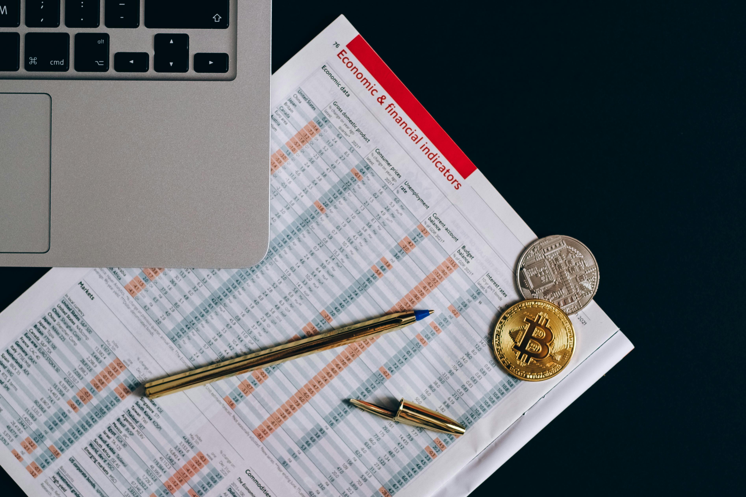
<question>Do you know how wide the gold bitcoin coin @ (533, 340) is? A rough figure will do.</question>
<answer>About 4 cm</answer>
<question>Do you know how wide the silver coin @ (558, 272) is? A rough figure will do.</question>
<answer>About 4 cm</answer>
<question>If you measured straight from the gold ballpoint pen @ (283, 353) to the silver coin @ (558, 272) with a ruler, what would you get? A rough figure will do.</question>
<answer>About 14 cm</answer>
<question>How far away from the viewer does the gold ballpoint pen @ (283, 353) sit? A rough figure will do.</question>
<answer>About 30 cm</answer>
